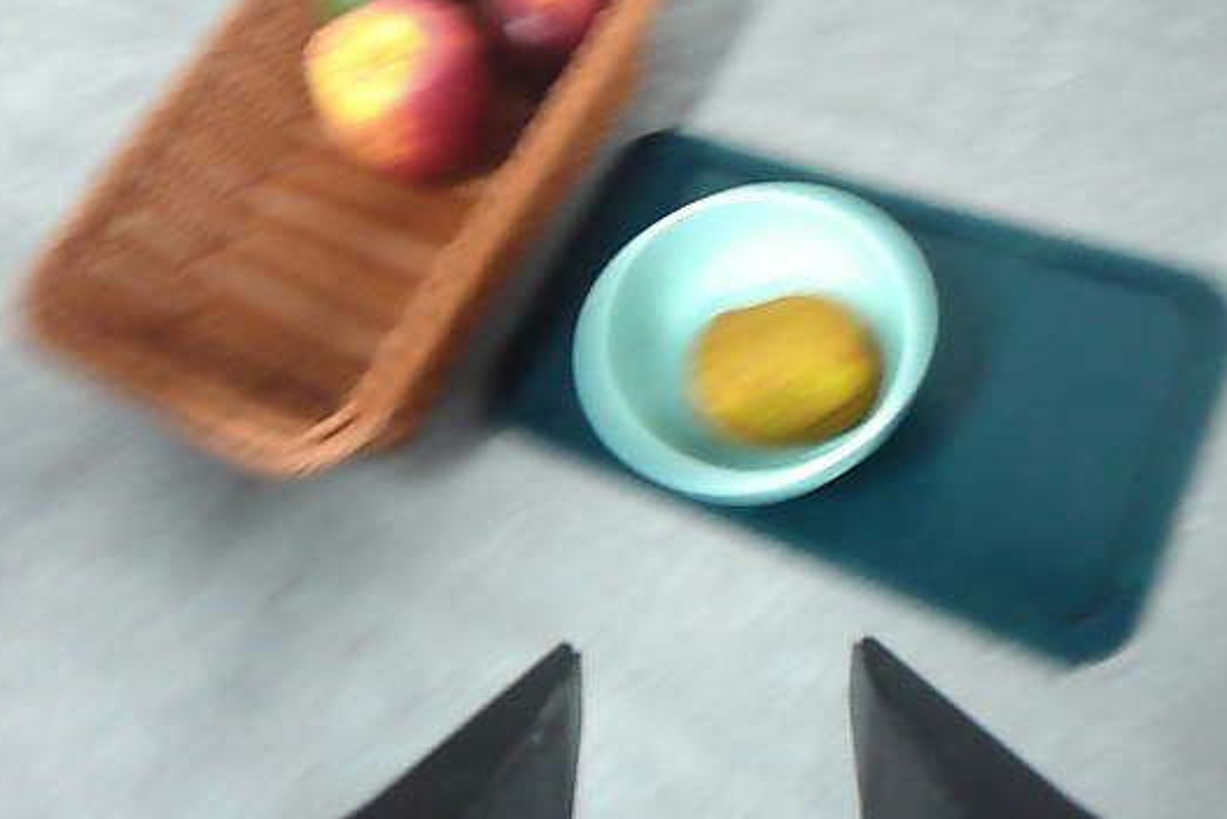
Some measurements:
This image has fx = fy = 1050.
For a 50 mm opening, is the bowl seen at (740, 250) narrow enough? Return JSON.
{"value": false}

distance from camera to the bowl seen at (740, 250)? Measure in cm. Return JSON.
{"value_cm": 40.9}

